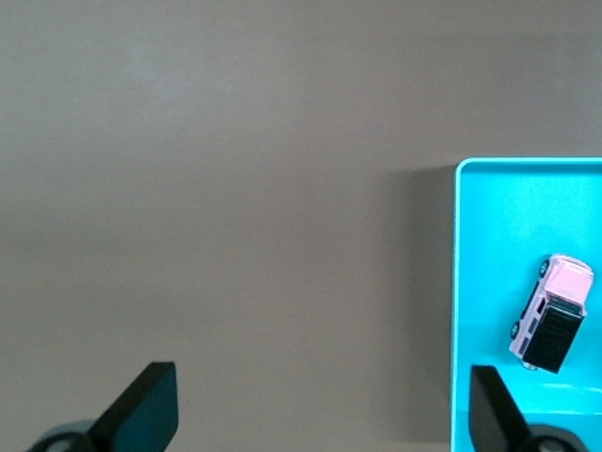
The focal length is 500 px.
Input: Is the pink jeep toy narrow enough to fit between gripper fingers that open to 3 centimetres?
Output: Nope
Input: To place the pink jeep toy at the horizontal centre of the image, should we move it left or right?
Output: Left
